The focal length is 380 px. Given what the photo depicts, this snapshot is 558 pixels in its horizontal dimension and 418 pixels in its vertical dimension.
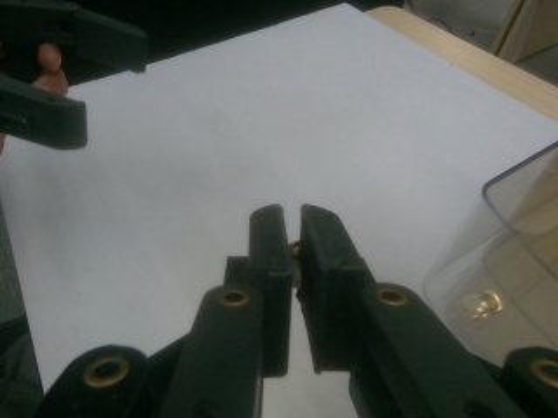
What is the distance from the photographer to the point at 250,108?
40.3 centimetres

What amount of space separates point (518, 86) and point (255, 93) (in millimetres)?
323

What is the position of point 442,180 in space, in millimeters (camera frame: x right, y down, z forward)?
(144, -26, 345)

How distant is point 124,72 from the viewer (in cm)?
43.9

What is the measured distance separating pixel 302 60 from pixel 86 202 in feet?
0.991

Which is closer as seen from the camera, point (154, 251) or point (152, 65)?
point (154, 251)

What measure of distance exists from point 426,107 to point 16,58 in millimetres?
369

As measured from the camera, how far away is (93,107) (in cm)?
39.6

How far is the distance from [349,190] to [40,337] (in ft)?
0.844

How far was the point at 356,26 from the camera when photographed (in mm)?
518

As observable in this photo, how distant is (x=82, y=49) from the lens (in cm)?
21.0

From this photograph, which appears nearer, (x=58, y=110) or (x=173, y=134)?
(x=58, y=110)

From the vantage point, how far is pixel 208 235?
0.977 feet

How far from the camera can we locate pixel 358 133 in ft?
1.253

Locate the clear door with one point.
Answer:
(551,235)

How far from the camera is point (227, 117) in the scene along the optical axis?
1.287 ft

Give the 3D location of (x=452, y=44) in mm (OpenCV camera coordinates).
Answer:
(237, -226, 531)

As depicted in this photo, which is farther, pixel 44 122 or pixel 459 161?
pixel 459 161
